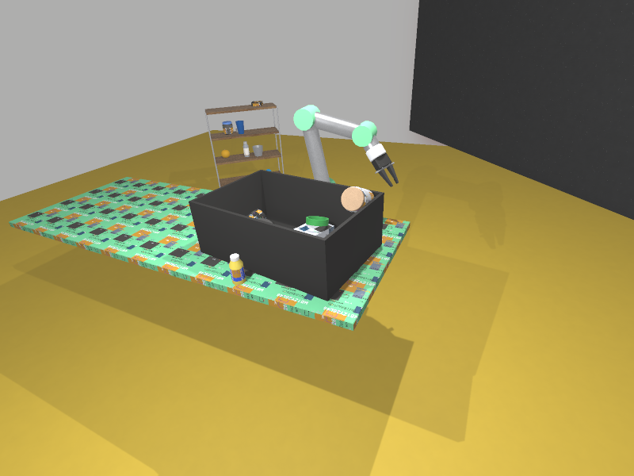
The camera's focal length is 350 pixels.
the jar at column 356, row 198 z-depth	1.2 m
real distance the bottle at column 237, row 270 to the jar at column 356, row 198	0.5 m
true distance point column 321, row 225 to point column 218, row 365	1.0 m
